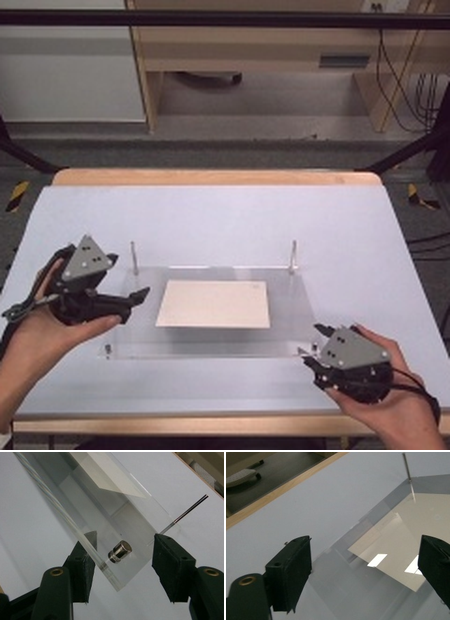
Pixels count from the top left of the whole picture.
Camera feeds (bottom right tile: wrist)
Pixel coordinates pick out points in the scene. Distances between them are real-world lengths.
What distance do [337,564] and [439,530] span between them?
0.648 ft

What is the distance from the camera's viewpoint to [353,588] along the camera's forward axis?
24.0cm

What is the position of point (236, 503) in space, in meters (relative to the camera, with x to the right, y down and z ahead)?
(-0.972, -0.312, 1.523)

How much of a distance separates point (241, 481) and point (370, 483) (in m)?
1.68

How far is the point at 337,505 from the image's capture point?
356 mm

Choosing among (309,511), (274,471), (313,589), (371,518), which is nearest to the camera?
(313,589)

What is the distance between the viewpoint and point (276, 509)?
391 mm

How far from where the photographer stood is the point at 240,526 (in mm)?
377

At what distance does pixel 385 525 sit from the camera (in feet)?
0.97

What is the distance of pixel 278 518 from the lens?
36.8 cm

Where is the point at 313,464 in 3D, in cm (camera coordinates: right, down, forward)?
(-26.4, -78.6, 169.9)

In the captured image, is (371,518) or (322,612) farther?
(371,518)

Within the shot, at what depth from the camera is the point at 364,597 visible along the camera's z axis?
0.748 feet

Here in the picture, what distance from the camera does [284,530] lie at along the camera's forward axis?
1.125ft

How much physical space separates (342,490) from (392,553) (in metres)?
0.21

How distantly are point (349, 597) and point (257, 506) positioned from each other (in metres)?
0.37

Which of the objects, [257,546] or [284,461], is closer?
[257,546]
